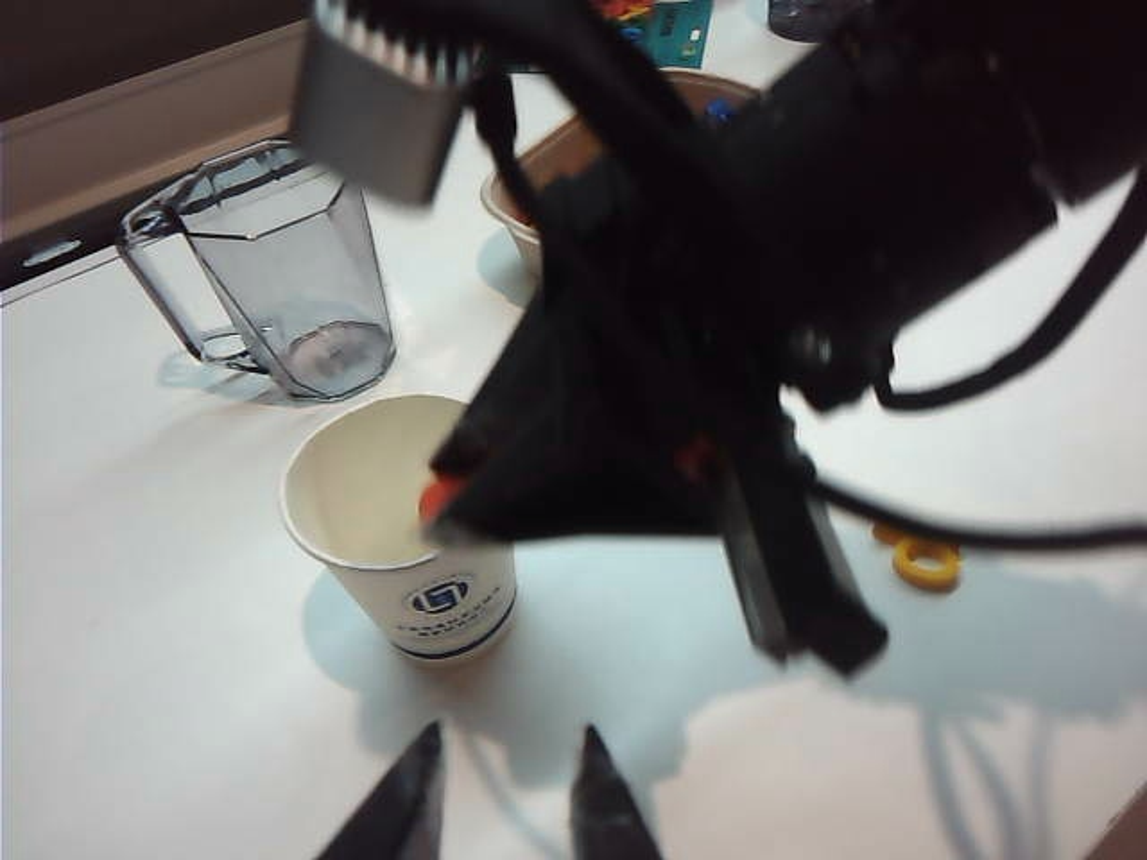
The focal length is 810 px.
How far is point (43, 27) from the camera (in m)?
0.53
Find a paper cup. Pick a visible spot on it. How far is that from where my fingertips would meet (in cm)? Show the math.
Where the fingertips would meet: pixel (509, 758), depth ≈ 9.5 cm
Paper cup: pixel (439, 601), depth ≈ 26.2 cm
Ahead = object depth − fingertip depth = 26.2 − 9.5 = 16.7 cm
Right of the fingertips ≈ -3.9 cm
Down from the fingertips ≈ 1.7 cm
Distance = √(ahead² + right² + down²) = √(16.7² + (-3.9)² + 1.7²) = 17.2 cm
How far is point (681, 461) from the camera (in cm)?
15.2
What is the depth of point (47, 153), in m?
0.54
